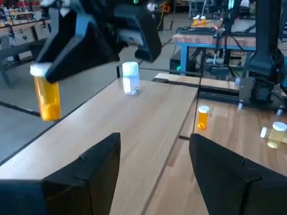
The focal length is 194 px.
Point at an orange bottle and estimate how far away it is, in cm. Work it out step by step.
Position in the image: (47, 94)
Opposite edges: (40, 63), (54, 121)
Span in pixels = sqrt((54 - 40)^2 + (121 - 63)^2) = 60 px
True span: about 6.8 cm
Depth = focal length * true span / span in pixels = 194 * 6.8 / 60 = 22.0 cm
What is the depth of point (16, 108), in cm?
237.7
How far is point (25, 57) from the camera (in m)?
3.382
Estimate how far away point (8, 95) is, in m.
2.720
